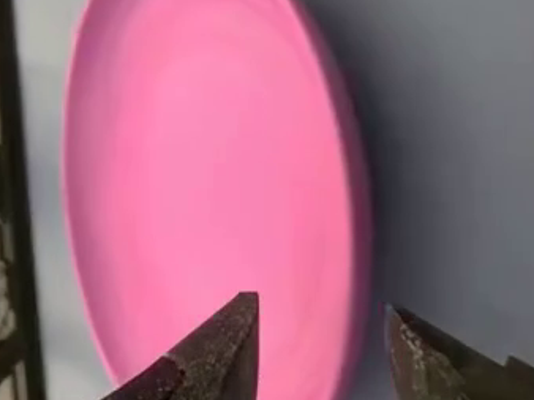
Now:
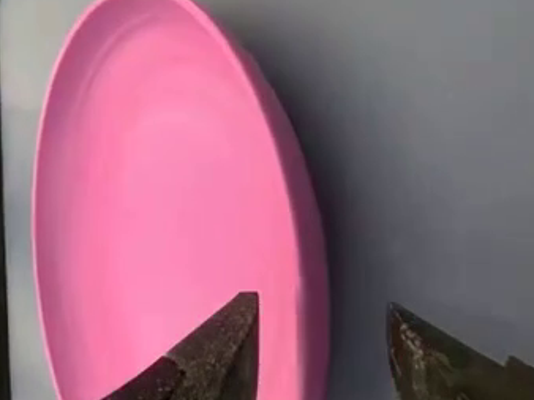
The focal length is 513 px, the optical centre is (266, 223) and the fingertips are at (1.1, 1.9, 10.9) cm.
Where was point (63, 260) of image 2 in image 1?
[95, 212]
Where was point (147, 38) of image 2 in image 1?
out of view
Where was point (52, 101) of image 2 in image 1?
[80, 50]
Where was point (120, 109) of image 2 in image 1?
[149, 55]
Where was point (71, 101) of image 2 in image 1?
[101, 48]
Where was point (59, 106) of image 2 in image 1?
[88, 53]
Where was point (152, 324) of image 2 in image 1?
[190, 284]
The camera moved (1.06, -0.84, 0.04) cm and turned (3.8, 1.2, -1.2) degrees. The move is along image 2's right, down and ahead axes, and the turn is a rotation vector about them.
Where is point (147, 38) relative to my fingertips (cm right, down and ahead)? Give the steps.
Match in image 1: out of view, so can't triangulate
Estimated depth ≈ 18.7 cm
Right of the camera = (x - centre x) · depth / focal length = (147 - 266) · 18.7 / 513 = -4.3 cm
Down from the camera = (y - centre y) · depth / focal length = (38 - 223) · 18.7 / 513 = -6.7 cm
Offset = (right, down, depth) - fingertips = (-4.3, -6.7, 18.7) - (1.1, 1.9, 10.9) = (-5.4, -8.6, 7.8) cm
Would the fingertips close on that exact spot? no
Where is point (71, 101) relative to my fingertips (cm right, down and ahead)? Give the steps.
Match in image 1: (101, 48)
Lens distortion: small
Without the rotation = (101, 48) rotated by (-3.8, -1.2, 1.2) degrees = (96, 81)
Shift in x = 96 - 71 = 25 px
Pixels from centre = 96 - 266 = -170 px
Depth = (focal length · move right - pixels from centre · move ahead) / shift = (513 · 1.06 - (-170) · 0.04) / 25 = (543.78 - (-6.8)) / 25 = 550.58 / 25 = 22.0 cm
Right of the camera = (x - centre x) · depth / focal length = (71 - 266) · 22.0 / 513 = -8.4 cm
Down from the camera = (y - centre y) · depth / focal length = (101 - 223) · 22.0 / 513 = -5.2 cm
Offset = (right, down, depth) - fingertips = (-8.4, -5.2, 22.0) - (1.1, 1.9, 10.9) = (-9.5, -7.1, 11.1) cm
Would the fingertips close on that exact spot? no
